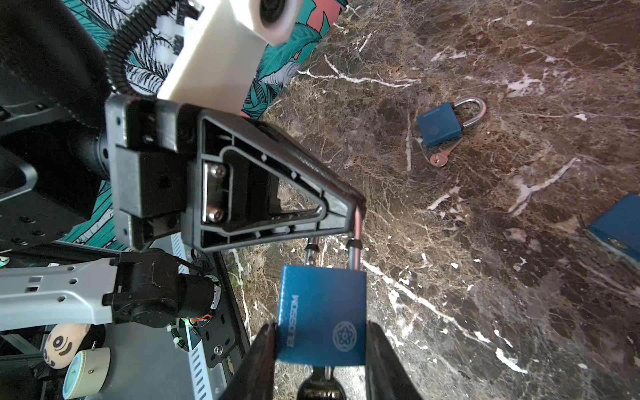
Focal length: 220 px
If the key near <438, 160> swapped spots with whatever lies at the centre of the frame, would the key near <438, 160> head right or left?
left
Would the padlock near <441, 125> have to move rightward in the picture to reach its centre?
no
